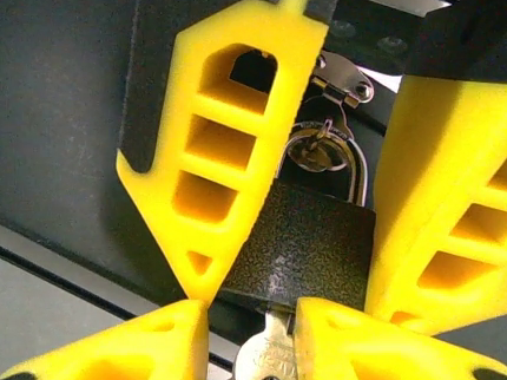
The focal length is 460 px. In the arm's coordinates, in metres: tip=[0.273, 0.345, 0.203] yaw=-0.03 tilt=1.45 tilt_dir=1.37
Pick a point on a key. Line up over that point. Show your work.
Key: at (272, 371)
Spot straight below the gripper: (251, 323)
Error right in the picture ≈ 0.010 m
Error up in the picture ≈ -0.006 m
Picture right, in the arm's axes = (cos(yaw), sin(yaw)) = (cos(-0.03), sin(-0.03)) = (1.000, -0.030)
Picture up, in the arm's axes = (-sin(yaw), cos(yaw)) = (0.030, 1.000)
Move = error right * picture right + error up * picture up = 0.010 * (1.000, -0.030) + (-0.006) * (0.030, 1.000) = (0.010, -0.006) m
Target = tip + move = (0.273, 0.345) + (0.010, -0.006) = (0.283, 0.339) m
Distance to move = sqrt(0.010^2 + (-0.006)^2) = 0.012 m
Lined up to begin with (within 0.02 m)? 0.012 < 0.02, so yes
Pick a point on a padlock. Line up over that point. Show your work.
Padlock: at (300, 242)
Spot straight below the gripper: (251, 323)
Error right in the picture ≈ -0.002 m
Error up in the picture ≈ 0.011 m
Picture right, in the arm's axes = (cos(yaw), sin(yaw)) = (cos(-0.03), sin(-0.03)) = (1.000, -0.030)
Picture up, in the arm's axes = (-sin(yaw), cos(yaw)) = (0.030, 1.000)
Move = error right * picture right + error up * picture up = -0.002 * (1.000, -0.030) + 0.011 * (0.030, 1.000) = (-0.002, 0.011) m
Target = tip + move = (0.273, 0.345) + (-0.002, 0.011) = (0.271, 0.356) m
Distance to move = sqrt((-0.002)^2 + 0.011^2) = 0.011 m
Lined up to begin with (within 0.02 m)? 0.011 < 0.02, so yes
